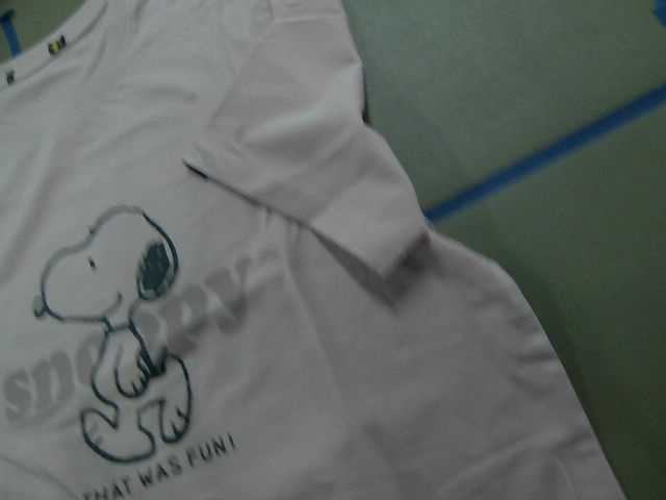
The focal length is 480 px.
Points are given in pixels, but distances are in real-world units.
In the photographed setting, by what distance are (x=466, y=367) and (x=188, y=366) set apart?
6.72 inches

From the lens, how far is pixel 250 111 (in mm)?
326

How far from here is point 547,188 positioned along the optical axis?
0.264m

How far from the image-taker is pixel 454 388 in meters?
0.259

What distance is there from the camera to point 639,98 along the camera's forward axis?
0.848 ft

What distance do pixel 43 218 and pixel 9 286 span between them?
0.187 feet

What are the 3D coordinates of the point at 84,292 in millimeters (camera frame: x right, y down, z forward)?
(-177, 31, 341)

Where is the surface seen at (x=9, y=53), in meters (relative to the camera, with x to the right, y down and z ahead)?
(-0.278, -0.167, 0.410)

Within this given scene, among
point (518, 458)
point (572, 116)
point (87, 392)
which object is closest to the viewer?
point (518, 458)

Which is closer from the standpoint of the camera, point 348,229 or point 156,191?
point 348,229

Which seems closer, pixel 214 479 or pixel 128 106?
pixel 214 479

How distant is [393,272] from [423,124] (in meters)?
0.092

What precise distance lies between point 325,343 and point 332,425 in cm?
4.6

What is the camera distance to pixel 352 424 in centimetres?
27.1

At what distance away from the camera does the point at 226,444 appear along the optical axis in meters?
0.290

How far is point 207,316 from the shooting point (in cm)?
30.9

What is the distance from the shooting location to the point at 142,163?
34.7 cm

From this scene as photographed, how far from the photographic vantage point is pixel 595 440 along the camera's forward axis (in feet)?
0.774

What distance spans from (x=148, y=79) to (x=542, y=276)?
1.001 feet

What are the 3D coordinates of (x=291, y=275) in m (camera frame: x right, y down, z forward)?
(-0.026, 0.017, 0.297)

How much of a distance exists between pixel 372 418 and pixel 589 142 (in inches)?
7.60

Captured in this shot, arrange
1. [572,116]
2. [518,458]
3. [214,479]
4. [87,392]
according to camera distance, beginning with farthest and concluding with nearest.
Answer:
[87,392] → [214,479] → [572,116] → [518,458]

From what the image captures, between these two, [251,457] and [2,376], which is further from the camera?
[2,376]
